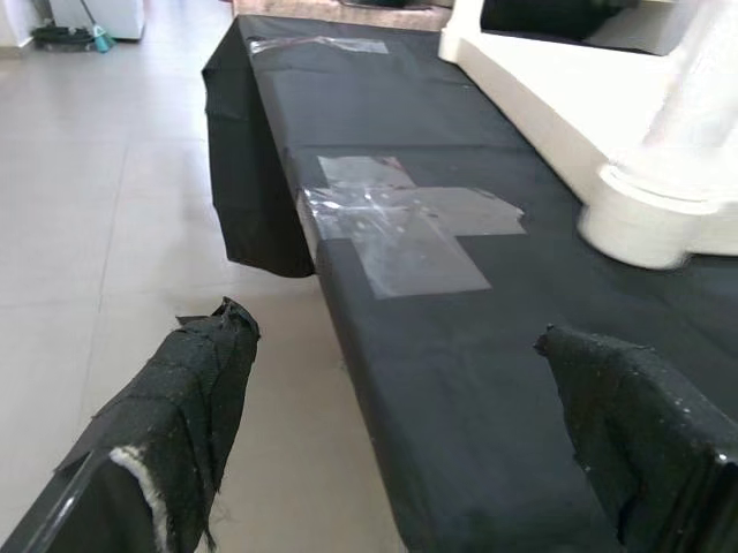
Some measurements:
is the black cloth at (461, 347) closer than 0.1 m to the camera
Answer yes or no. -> No
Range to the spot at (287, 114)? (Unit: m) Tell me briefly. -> Roughly 0.408 m.
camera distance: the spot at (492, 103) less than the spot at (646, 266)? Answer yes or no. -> No
